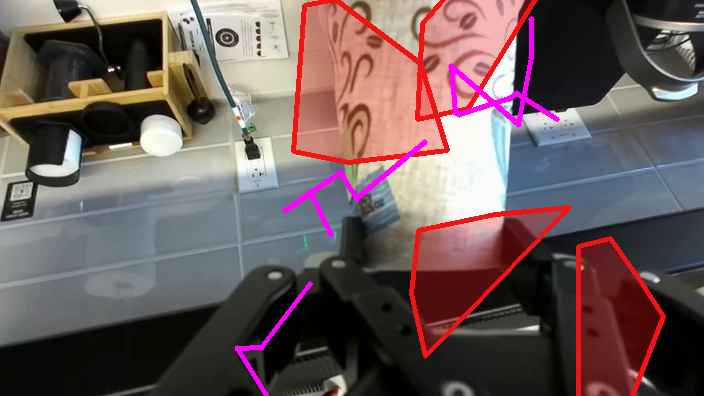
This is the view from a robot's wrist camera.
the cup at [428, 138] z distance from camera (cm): 14.3
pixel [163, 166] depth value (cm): 72.5
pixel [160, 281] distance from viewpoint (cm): 62.9
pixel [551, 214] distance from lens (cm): 73.9
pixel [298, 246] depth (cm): 67.2
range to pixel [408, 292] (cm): 30.9
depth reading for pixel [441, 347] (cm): 8.0
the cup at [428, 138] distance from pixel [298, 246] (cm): 55.1
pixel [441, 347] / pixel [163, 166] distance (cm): 74.4
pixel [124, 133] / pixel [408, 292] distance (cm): 58.7
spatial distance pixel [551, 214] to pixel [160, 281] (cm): 67.9
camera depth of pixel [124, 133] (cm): 67.1
